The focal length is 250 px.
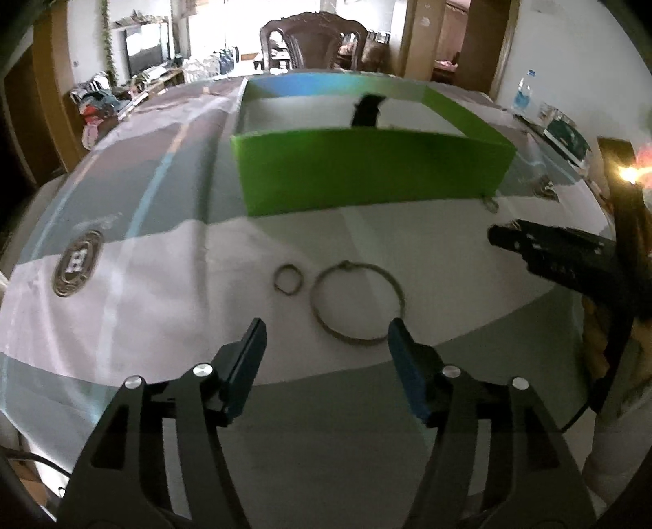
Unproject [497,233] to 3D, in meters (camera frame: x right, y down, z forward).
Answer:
(0.152, -0.022, 0.185)

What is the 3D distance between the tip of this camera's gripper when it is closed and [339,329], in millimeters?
20

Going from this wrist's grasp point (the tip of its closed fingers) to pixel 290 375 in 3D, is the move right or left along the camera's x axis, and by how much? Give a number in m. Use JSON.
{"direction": "left", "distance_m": 0.020}

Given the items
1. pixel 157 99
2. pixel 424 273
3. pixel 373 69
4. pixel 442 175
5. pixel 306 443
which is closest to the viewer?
pixel 306 443

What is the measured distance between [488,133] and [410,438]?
31.2 centimetres

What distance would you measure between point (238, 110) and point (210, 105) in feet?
0.97

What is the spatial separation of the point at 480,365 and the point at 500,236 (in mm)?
115

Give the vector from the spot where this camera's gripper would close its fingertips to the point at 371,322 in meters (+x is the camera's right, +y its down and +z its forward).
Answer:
(0.028, 0.006, 0.021)

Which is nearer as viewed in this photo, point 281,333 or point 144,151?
point 281,333

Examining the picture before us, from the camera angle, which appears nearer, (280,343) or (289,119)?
(280,343)

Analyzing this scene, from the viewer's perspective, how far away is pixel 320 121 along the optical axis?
30.0 centimetres

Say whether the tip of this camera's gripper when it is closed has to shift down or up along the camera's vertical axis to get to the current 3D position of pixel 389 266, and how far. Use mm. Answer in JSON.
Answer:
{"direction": "up", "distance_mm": 28}

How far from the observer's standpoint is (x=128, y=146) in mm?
295

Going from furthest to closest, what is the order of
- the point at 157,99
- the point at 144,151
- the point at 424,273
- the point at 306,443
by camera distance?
the point at 157,99 > the point at 144,151 > the point at 424,273 > the point at 306,443

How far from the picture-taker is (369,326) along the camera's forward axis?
149mm

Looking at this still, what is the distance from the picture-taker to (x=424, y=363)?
0.257ft

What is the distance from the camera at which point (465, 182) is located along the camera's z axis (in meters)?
0.22

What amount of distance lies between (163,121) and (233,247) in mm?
387

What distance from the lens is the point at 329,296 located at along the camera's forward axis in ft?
0.53

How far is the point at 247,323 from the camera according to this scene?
14.5 centimetres

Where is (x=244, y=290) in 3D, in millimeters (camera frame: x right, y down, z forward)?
(-54, 21, 159)

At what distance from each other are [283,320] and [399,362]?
0.262 feet

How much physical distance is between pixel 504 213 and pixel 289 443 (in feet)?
0.99

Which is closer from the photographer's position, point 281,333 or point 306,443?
point 306,443

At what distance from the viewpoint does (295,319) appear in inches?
5.87

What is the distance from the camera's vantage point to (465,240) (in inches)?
7.94

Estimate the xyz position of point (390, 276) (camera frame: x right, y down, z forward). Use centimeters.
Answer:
(4.5, 1.3, 17.3)
